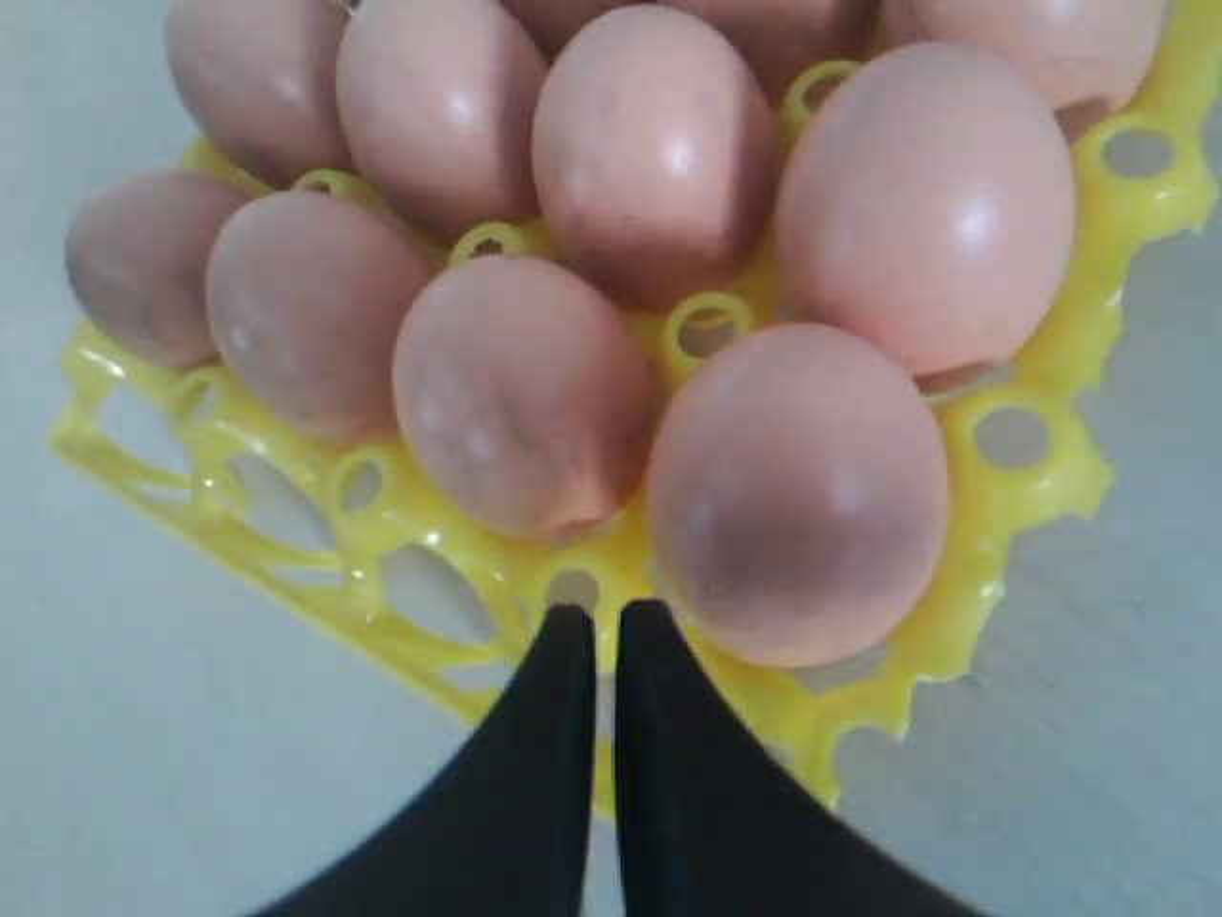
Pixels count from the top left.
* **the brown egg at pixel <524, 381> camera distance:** 0.147m
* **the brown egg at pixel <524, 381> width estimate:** 0.041m
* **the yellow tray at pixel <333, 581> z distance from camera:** 0.193m
